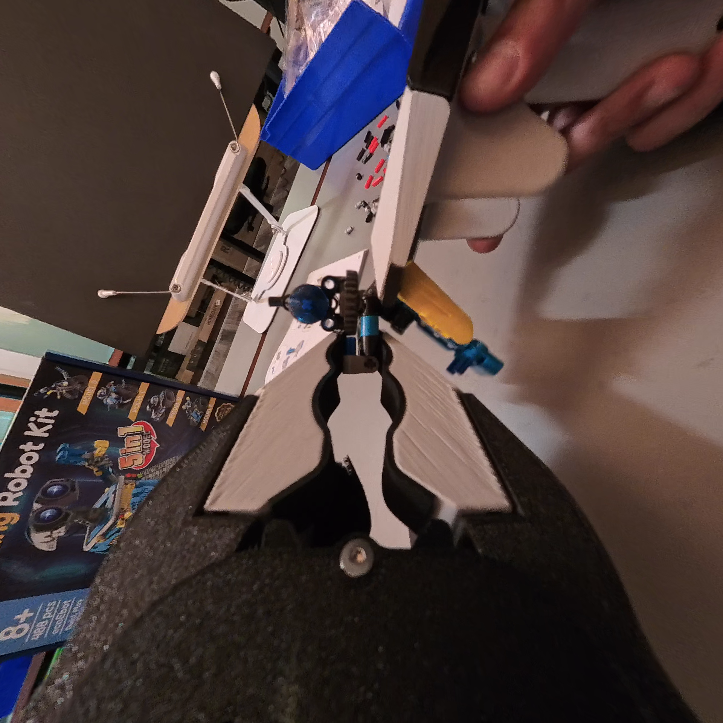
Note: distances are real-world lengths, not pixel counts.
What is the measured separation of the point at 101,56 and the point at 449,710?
23.12 inches

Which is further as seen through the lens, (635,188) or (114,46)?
(114,46)

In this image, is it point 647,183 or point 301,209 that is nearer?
point 647,183

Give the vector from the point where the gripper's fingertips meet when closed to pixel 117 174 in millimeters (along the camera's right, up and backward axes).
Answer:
(-294, 211, -213)

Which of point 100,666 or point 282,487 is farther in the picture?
point 282,487

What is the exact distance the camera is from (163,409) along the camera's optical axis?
396 mm

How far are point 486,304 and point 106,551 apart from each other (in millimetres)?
508

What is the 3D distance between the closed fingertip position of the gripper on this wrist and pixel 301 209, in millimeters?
490

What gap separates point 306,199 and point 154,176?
0.795 ft

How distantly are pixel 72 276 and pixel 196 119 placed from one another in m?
0.245

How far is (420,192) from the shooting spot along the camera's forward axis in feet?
0.329

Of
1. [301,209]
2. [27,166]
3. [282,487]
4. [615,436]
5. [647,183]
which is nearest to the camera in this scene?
[282,487]

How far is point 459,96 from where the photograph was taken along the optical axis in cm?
9.9

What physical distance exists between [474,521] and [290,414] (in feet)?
0.172

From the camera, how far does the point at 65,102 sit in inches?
13.64

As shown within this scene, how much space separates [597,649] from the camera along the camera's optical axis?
0.042m

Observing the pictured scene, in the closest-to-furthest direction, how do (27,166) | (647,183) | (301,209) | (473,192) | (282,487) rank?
(282,487) < (473,192) < (647,183) < (27,166) < (301,209)

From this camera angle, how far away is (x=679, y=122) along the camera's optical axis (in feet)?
0.384

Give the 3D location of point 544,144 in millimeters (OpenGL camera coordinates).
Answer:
(61, 72, -101)

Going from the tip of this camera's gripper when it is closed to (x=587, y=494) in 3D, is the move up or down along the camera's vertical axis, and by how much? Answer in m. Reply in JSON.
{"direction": "down", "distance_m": 0.070}

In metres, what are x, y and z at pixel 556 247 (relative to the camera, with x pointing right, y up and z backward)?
(0.109, 0.064, -0.170)

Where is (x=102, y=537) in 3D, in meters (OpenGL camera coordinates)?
(-0.313, -0.213, -0.367)

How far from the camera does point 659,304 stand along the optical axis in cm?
12.8

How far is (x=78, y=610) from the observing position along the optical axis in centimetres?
36.0

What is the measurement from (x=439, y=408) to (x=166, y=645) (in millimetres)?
73

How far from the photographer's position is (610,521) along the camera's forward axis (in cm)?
11.8

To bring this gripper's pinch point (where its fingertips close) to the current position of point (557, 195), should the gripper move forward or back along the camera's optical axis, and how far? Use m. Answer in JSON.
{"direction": "forward", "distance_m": 0.026}
